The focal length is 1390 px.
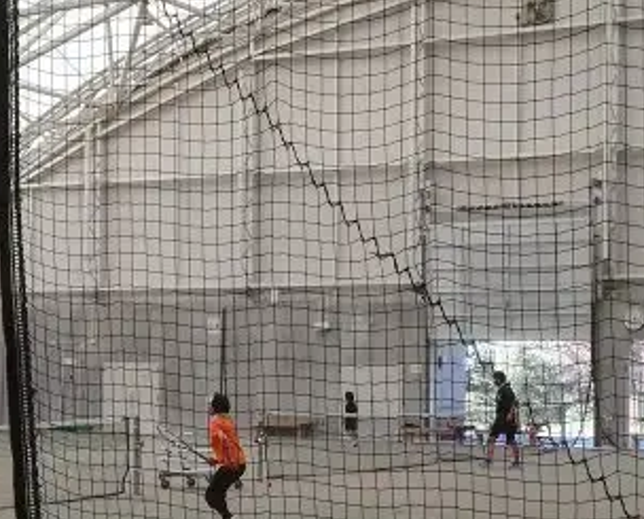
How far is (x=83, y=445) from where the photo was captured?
2054 centimetres

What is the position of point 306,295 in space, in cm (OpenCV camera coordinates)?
(-31, 71, 2702)

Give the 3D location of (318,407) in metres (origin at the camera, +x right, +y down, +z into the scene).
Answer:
(-0.06, 3.08, 28.68)

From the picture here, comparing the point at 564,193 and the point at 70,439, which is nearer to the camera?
the point at 70,439

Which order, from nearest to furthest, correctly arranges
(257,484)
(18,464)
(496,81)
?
(18,464), (257,484), (496,81)

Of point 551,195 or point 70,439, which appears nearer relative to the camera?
point 70,439

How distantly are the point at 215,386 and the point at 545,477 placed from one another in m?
8.17

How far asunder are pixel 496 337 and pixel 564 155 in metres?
3.73

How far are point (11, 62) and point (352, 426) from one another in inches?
911

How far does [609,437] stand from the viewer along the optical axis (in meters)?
21.1

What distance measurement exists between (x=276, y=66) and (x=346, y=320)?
17.5 ft

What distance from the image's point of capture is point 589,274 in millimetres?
25527

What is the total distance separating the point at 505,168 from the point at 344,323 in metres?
4.26

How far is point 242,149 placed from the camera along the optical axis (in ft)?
90.0

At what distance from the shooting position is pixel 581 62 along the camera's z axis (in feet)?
84.9

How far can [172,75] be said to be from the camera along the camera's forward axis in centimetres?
2411

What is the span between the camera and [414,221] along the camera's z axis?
2634 cm

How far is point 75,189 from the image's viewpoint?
21.9 m

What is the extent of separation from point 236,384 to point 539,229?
6642mm

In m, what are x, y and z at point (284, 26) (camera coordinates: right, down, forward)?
(-0.60, -3.77, 22.96)

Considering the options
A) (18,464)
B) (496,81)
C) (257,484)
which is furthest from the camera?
(496,81)

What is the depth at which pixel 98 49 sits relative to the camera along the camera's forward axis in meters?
26.1
